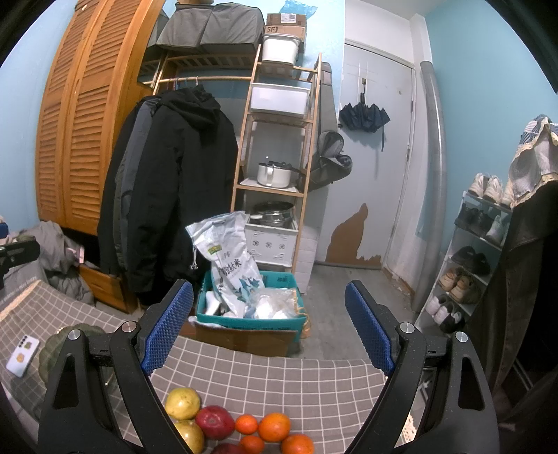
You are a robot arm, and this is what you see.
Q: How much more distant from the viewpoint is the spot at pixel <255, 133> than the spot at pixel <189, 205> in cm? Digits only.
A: 37.3
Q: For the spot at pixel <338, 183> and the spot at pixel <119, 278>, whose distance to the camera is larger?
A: spot at pixel <338, 183>
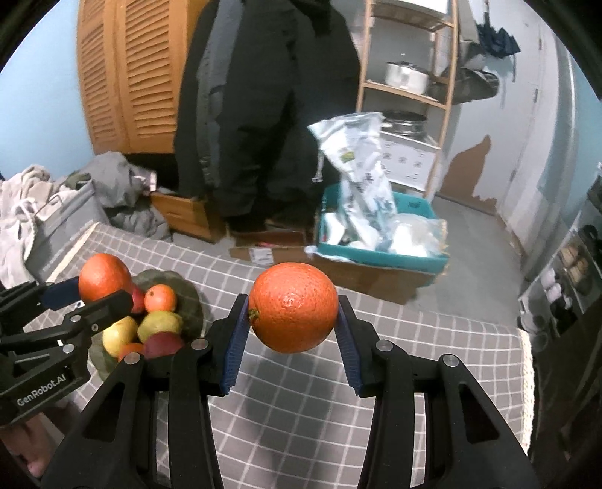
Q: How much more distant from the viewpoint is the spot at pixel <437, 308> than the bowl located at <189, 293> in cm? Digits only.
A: 40.5
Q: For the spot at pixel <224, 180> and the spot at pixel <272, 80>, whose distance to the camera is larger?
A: spot at pixel <224, 180>
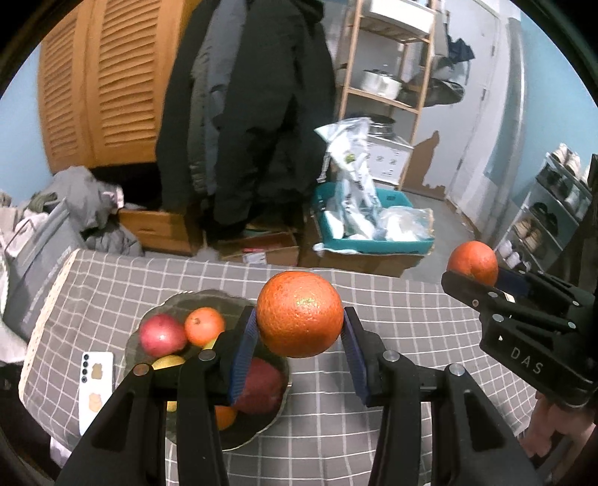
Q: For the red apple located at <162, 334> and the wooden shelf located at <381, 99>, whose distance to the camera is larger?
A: wooden shelf
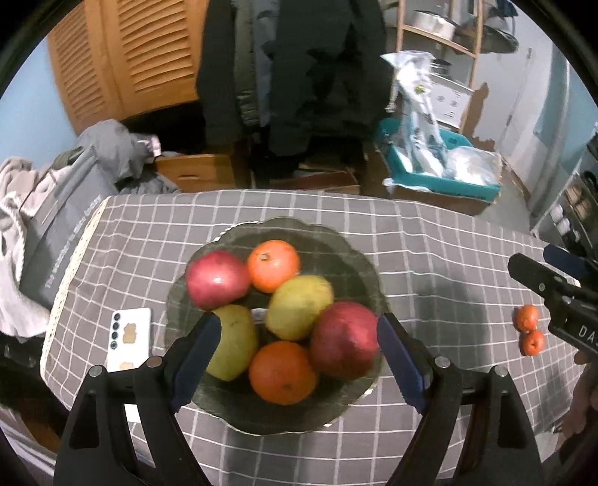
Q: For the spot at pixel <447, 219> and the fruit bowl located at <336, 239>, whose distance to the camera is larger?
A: spot at pixel <447, 219>
